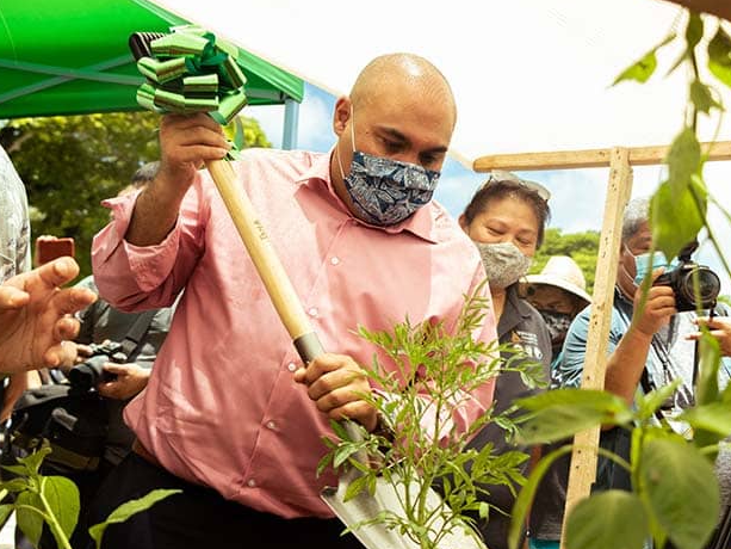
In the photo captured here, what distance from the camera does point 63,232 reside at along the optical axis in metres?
19.6

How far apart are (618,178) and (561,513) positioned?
1.12m

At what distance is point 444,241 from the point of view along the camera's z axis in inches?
79.7

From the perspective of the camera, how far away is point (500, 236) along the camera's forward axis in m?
3.64

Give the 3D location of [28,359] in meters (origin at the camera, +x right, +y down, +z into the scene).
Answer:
(-0.38, 0.10, 1.19)

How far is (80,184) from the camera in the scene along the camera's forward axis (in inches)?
780

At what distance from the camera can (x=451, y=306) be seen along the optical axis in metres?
1.90

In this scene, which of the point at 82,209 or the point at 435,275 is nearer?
the point at 435,275

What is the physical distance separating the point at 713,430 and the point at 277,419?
1.39m

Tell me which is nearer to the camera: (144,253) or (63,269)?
(63,269)

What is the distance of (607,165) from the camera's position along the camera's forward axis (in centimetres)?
350

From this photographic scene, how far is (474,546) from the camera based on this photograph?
1481 mm

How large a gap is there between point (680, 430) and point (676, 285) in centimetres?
56

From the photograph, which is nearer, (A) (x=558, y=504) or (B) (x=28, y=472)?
(B) (x=28, y=472)

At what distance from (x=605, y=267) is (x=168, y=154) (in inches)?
78.4

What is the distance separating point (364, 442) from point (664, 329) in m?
2.19

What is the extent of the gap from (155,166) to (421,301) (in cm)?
206

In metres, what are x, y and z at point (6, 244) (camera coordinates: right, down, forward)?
(-0.79, -0.07, 2.31)

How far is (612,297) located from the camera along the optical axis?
3259 millimetres

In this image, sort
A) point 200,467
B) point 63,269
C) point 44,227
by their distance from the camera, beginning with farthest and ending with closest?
1. point 44,227
2. point 200,467
3. point 63,269

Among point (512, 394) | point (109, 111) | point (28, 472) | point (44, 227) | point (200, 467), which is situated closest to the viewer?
point (28, 472)

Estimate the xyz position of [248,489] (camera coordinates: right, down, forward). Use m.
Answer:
(-0.19, 0.35, 1.75)

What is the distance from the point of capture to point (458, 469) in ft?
3.66
